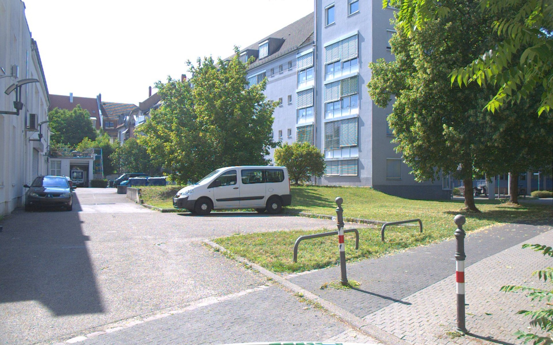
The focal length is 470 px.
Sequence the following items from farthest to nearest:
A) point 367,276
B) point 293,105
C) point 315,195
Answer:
point 293,105 > point 315,195 > point 367,276

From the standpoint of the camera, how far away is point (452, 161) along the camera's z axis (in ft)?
58.6

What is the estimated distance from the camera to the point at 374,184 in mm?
34146

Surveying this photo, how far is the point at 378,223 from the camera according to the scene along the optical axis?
13.7m

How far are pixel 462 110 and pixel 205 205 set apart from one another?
10430 mm

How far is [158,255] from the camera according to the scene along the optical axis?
8.27 meters

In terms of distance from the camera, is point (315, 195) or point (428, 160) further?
point (315, 195)

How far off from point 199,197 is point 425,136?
897 cm

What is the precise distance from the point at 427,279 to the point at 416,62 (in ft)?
43.3

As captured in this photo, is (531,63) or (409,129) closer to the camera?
(531,63)

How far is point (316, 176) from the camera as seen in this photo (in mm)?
40183

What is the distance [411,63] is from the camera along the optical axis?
64.9ft

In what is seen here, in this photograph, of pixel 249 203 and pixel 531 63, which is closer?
pixel 531 63

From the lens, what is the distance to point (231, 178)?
65.9ft

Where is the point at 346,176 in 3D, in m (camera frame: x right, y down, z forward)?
(5.20, 0.55, 36.73)

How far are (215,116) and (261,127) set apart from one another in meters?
2.66

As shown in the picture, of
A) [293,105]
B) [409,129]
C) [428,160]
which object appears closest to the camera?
[428,160]

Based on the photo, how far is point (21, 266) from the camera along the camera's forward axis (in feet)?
23.8

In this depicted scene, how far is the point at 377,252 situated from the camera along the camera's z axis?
841 centimetres

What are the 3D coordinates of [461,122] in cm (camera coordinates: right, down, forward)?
(687, -170, 1766)

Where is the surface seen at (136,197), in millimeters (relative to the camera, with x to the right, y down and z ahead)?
(-8509, 1569, 27473)

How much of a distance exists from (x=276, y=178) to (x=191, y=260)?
39.1 ft

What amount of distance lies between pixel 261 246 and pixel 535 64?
20.0ft
